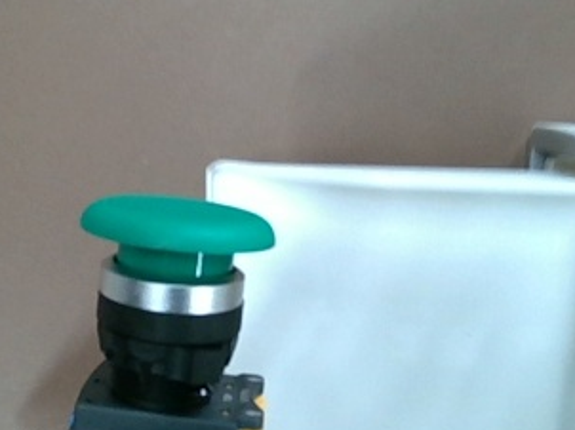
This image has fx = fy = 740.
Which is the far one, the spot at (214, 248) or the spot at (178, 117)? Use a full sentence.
Of the spot at (214, 248) and the spot at (178, 117), the one with the larger depth is the spot at (178, 117).

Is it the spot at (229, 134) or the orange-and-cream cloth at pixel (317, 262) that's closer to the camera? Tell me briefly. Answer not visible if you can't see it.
not visible

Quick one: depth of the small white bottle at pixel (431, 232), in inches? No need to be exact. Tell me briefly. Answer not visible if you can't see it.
not visible

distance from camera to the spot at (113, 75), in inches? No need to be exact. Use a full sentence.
Relative to the camera, the spot at (113, 75) sits at a depth of 18in.

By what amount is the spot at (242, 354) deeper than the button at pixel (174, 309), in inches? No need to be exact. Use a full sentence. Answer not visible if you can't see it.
The front-to-back separation from the button at pixel (174, 309) back to the spot at (242, 354) is 11in.

